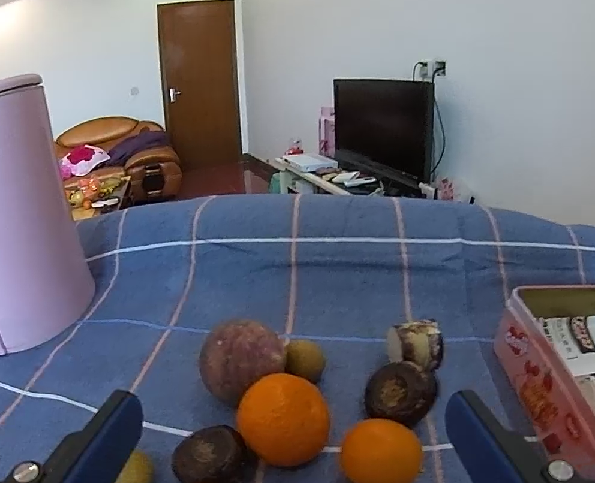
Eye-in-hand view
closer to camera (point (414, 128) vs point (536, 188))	point (536, 188)
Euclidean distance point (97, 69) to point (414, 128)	3537 mm
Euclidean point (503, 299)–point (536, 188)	1125 mm
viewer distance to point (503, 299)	267 mm
